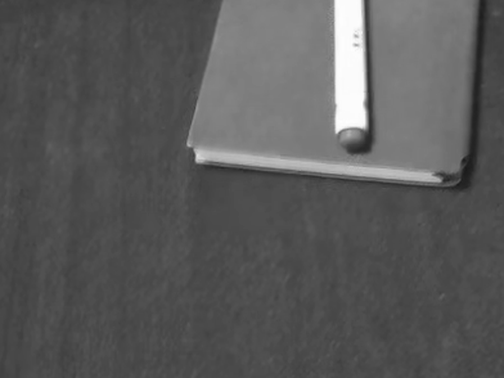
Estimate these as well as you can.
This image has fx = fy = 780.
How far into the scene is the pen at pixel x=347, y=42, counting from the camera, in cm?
about 44.7 cm
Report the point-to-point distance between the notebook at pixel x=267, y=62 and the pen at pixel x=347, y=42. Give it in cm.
about 5.0 cm
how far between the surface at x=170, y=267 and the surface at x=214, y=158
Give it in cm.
about 6.7 cm
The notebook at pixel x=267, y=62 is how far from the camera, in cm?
about 46.4 cm
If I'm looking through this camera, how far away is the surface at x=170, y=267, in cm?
about 42.8 cm
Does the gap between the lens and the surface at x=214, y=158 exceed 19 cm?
yep
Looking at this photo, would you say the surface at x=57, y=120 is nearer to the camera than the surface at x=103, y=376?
nope
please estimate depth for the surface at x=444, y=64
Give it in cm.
about 45.1 cm
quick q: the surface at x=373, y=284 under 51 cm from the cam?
yep
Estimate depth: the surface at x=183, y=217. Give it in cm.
about 44.2 cm
